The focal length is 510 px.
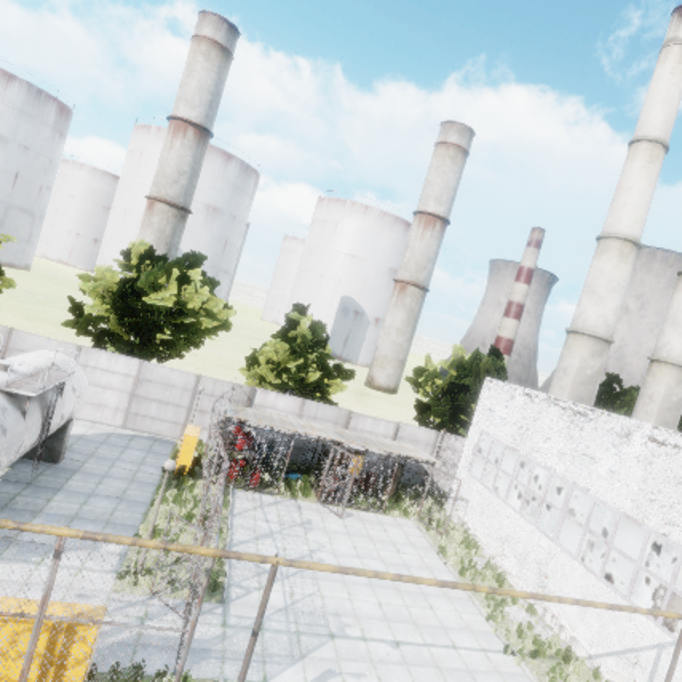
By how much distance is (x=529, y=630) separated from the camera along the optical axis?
1727 cm

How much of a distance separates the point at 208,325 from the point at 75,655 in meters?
23.6

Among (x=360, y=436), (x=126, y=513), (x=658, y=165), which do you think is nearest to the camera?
(x=126, y=513)

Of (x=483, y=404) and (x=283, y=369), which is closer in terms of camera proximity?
(x=483, y=404)

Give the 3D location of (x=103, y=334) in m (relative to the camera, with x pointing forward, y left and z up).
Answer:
(30.77, 13.25, 0.26)

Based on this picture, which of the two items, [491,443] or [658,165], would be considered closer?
[491,443]

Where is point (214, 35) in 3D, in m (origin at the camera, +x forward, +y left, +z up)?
(69.84, 15.87, 39.36)

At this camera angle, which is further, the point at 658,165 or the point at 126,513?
the point at 658,165

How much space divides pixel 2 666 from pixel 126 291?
23.5 metres

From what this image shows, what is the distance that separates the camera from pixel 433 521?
25.4 meters

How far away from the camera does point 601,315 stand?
29525 millimetres

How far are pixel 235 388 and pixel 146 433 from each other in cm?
509

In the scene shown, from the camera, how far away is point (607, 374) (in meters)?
36.2

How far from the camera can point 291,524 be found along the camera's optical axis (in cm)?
2135

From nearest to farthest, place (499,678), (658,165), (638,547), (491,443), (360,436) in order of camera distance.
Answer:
1. (499,678)
2. (638,547)
3. (491,443)
4. (360,436)
5. (658,165)

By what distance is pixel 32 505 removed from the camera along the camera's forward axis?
58.8ft

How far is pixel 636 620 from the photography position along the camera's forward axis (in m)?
14.5

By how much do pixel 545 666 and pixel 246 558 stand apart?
12.5m

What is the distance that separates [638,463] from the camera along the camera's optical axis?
16.1m

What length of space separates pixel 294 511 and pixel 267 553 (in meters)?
4.41

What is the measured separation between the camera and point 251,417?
2427cm

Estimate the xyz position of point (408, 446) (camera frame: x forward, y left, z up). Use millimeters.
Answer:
(28114, -3846, -5949)

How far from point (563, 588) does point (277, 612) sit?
10.5 m
